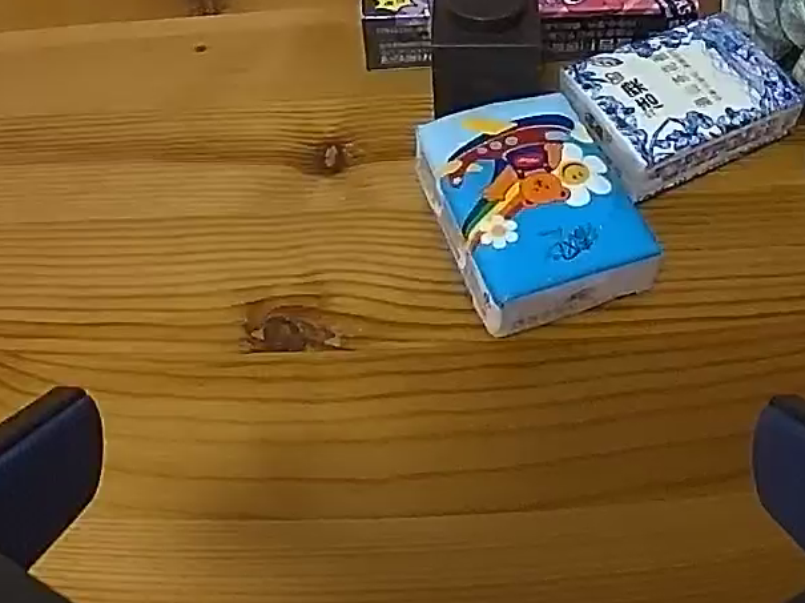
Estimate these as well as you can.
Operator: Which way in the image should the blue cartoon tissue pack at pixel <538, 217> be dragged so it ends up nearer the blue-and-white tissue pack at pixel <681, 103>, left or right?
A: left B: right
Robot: B: right
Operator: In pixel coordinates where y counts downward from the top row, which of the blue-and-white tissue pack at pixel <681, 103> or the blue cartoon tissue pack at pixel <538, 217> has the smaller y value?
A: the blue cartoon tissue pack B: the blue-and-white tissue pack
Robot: B: the blue-and-white tissue pack
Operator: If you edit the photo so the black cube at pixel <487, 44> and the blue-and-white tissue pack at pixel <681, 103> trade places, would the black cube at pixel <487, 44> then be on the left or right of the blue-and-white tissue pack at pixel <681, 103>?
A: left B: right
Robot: B: right
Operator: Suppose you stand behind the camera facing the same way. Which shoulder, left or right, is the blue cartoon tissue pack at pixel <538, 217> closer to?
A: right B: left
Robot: A: right
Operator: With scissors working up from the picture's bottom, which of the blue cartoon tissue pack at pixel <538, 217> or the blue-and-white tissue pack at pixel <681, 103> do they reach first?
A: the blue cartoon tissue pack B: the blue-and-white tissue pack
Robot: A: the blue cartoon tissue pack
